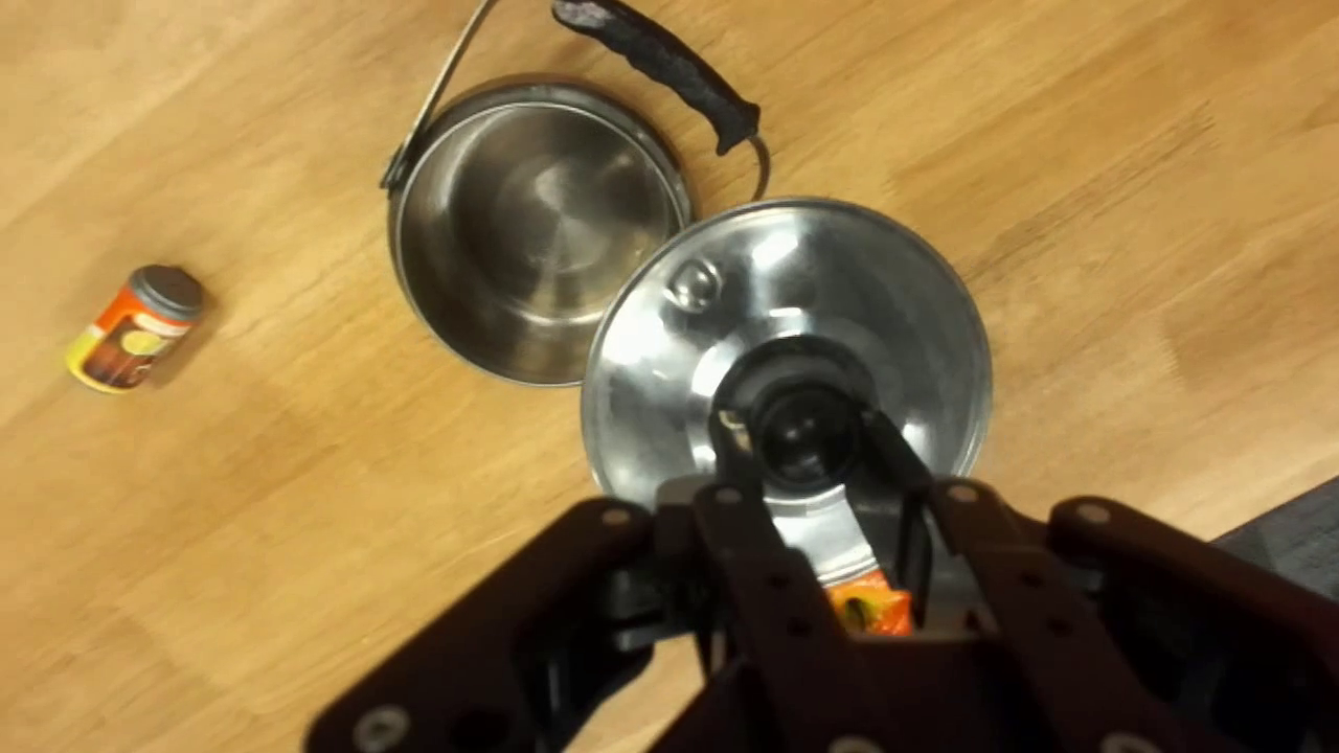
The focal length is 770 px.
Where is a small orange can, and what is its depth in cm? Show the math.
Position in the image: (136, 331)
Edge pixels: (92, 387), (187, 272)
Size in pixels = √((187 − 92)² + (387 − 272)²) = 149 px
Real size ≈ 6.1 cm
Distance = focal length × real size ÷ size in pixels = 770 × 6.1 ÷ 149 = 31.5 cm
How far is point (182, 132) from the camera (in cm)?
31.0
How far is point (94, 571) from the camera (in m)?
0.385
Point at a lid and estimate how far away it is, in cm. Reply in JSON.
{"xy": [889, 288], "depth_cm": 17.3}
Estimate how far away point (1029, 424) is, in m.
0.381
